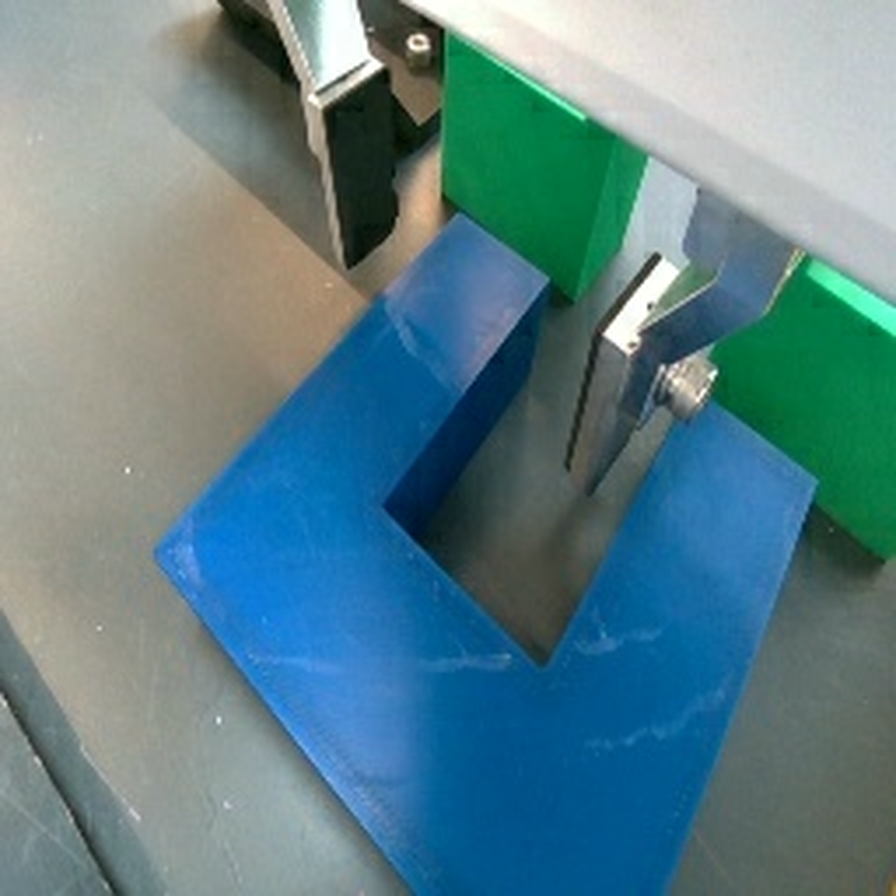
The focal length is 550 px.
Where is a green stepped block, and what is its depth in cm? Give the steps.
Pixel: (537, 173)
Edges: (445, 120), (624, 236)
Span in the image = sqrt((624 - 445)^2 + (236 - 120)^2) = 213 px
Physical span: about 6.6 cm
Distance = focal length * physical span / span in the image = 550 * 6.6 / 213 = 17.0 cm
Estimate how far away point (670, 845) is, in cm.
8.9
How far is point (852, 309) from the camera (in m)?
0.120
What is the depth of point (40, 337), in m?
0.167
